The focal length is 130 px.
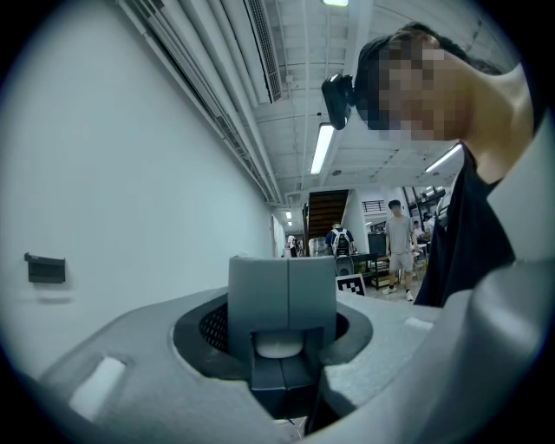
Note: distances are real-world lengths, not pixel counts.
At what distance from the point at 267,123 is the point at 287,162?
1018mm

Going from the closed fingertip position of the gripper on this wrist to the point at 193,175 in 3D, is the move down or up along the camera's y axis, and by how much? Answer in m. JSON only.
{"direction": "up", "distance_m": 0.459}

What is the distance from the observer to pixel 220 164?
1.578 meters

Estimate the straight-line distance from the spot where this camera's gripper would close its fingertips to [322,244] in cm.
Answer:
416.1

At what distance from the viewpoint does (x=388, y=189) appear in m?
2.958

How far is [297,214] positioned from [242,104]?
3785mm

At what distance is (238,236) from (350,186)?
3.205 m

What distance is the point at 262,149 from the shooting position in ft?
5.805

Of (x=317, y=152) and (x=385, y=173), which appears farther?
(x=385, y=173)

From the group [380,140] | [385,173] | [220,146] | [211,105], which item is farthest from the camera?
[385,173]

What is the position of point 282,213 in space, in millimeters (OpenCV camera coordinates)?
(304, -180, 4483)

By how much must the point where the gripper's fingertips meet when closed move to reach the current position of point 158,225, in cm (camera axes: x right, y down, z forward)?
(-76.2, -0.8, 58.6)

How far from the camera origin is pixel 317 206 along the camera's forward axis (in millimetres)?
4098

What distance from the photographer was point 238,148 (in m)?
1.825

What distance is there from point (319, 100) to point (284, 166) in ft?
5.045

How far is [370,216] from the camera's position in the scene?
12.535ft

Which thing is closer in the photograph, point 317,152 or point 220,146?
point 220,146

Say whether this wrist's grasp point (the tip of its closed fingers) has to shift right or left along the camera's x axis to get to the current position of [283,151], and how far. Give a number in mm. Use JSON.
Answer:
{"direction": "right", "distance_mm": 172}

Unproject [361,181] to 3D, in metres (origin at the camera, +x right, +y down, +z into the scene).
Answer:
(2.483, -1.058, 3.234)

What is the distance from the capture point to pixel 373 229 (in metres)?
3.992

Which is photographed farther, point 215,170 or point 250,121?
point 215,170

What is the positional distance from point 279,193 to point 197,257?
8.733ft

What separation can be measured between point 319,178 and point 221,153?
2417 millimetres

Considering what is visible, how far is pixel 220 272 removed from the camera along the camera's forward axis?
1332 millimetres

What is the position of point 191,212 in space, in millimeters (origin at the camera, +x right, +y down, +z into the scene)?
(-711, -60, 1028)

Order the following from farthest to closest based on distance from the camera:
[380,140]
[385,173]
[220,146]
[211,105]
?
[385,173] > [380,140] > [220,146] > [211,105]

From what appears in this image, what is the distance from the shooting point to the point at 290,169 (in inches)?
111.33
